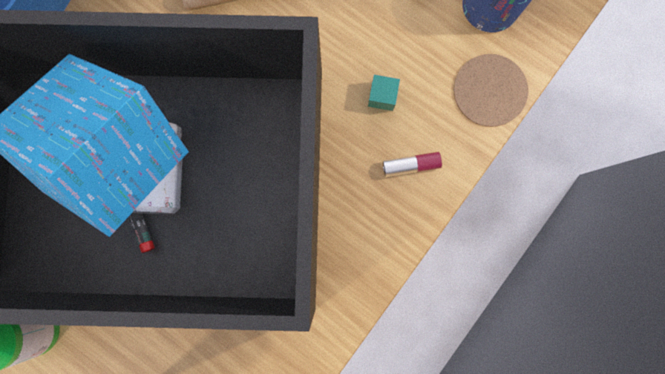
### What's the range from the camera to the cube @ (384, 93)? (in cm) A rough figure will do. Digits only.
68

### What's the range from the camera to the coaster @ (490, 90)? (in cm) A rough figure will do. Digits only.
71

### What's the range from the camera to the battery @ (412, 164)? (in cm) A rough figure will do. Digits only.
68

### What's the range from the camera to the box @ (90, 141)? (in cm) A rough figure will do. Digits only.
50

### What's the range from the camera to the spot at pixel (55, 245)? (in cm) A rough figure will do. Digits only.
69

